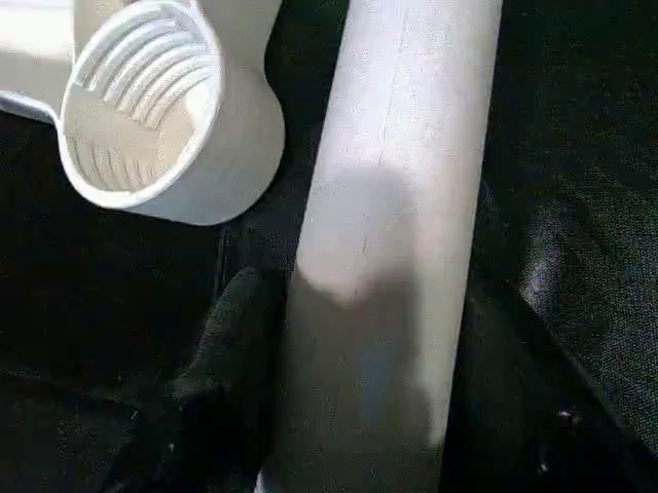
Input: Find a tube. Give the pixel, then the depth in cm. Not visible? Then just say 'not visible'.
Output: 391,204, 8.6 cm
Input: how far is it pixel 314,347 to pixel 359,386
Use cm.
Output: 1.2 cm
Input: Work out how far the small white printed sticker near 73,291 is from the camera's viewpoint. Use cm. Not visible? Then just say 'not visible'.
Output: not visible
